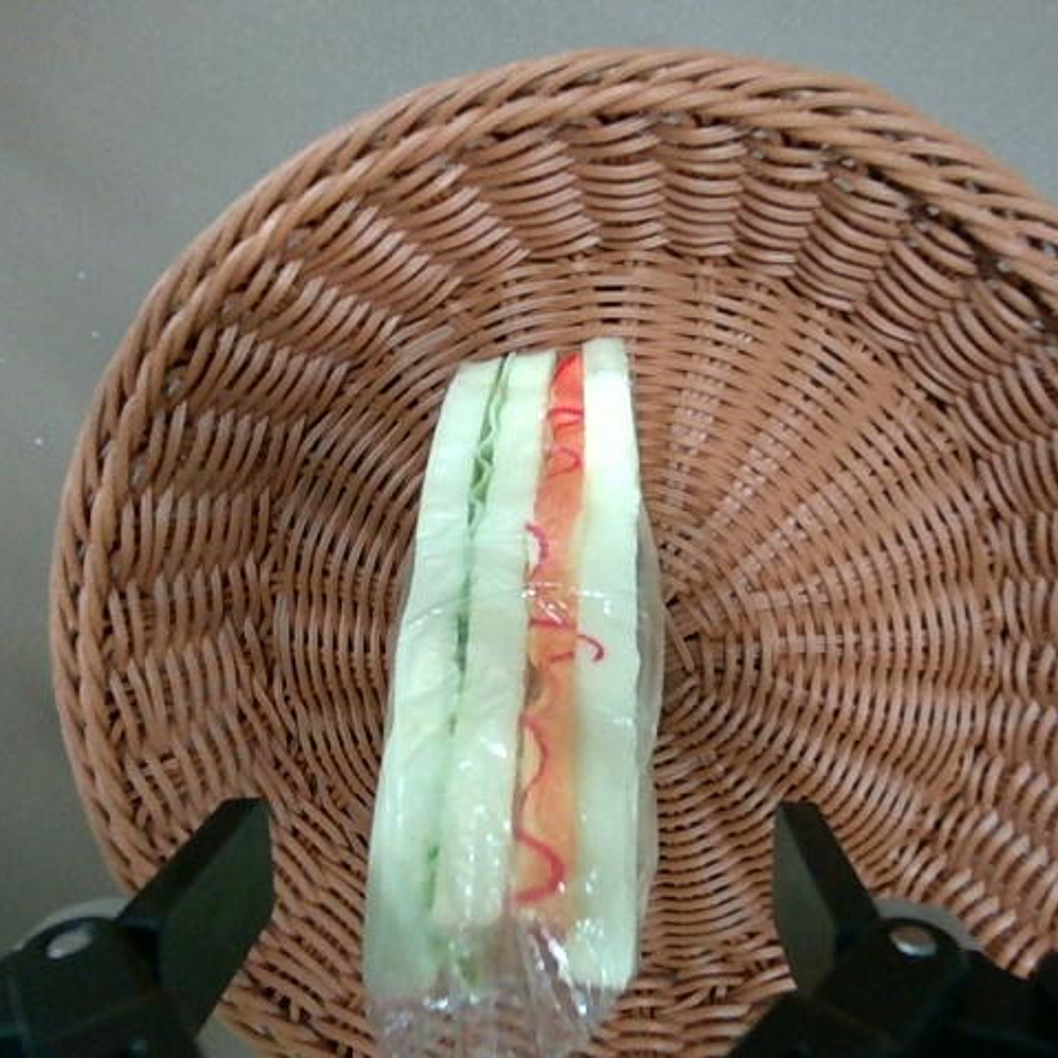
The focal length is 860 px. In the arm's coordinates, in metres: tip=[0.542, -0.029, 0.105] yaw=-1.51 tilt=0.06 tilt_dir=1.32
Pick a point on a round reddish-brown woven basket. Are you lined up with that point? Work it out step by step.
Round reddish-brown woven basket: pixel (935, 497)
Spot straight below the gripper: (528, 814)
Gap right in the picture ≈ 0.105 m
Gap up in the picture ≈ 0.052 m
Picture right, in the arm's axes = (cos(yaw), sin(yaw)) = (cos(-1.51), sin(-1.51)) = (0.061, -0.998)
Picture up, in the arm's axes = (-sin(yaw), cos(yaw)) = (0.998, 0.061)
Move = gap right · picture right + gap up · picture up = 0.105 · (0.061, -0.998) + 0.052 · (0.998, 0.061) = (0.058, -0.102) m
Target = tip + move = (0.542, -0.029) + (0.058, -0.102) = (0.600, -0.131) m
Length of the move = √(0.058² + (-0.102)²) = 0.117 m
Lined up (within 0.02 m)? 0.117 ≥ 0.02, so no
